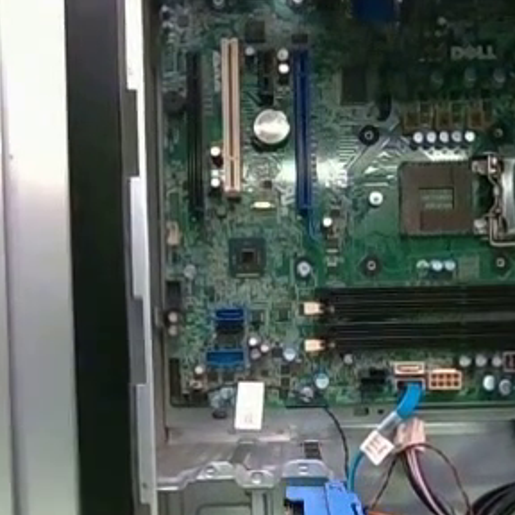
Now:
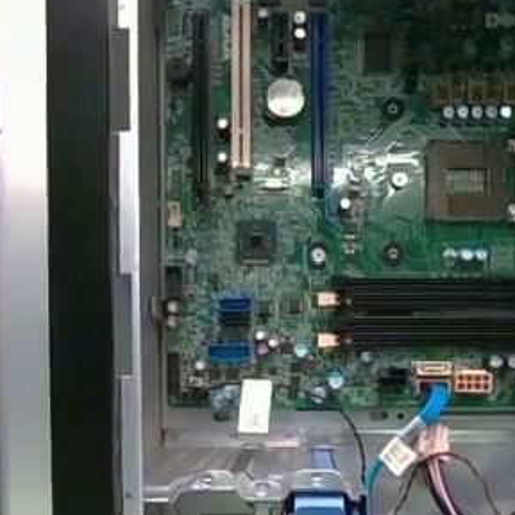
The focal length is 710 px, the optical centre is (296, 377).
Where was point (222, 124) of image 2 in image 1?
[215, 151]
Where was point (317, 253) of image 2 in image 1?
[303, 266]
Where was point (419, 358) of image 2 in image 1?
[396, 359]
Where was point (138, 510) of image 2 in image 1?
[153, 497]
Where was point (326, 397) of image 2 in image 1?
[313, 396]
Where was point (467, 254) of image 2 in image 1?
[437, 265]
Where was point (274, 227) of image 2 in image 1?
[263, 244]
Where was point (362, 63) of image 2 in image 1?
[340, 94]
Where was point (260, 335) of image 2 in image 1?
[252, 341]
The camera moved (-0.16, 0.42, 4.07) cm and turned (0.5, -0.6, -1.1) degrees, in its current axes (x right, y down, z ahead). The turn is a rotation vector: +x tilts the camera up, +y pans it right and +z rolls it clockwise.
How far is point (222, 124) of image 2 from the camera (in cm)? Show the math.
Match in image 1: (215, 151)
Lens distortion: small
Corrected for the turn = (215, 151) rotated by (-0.5, 0.6, 1.1) degrees = (227, 157)
Shift in y = 157 - 124 = 33 px
Pixels from centre = 157 - 377 = -220 px
Depth = (focal length * move down - pixels from centre * move ahead) / shift = (710 * 0.42 - (-220) * 4.07) / 33 = (298.2 - (-895.4)) / 33 = 1193.6 / 33 = 36.2 cm
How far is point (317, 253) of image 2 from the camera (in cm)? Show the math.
Match in image 1: (303, 266)
Lens distortion: small
Corrected for the turn = (303, 266) rotated by (-0.5, 0.6, 1.1) degrees = (312, 273)
Shift in y = 273 - 253 = 20 px
Pixels from centre = 273 - 377 = -104 px
Depth = (focal length * move down - pixels from centre * move ahead) / shift = (710 * 0.42 - (-104) * 4.07) / 20 = (298.2 - (-423.28)) / 20 = 721.48 / 20 = 36.1 cm
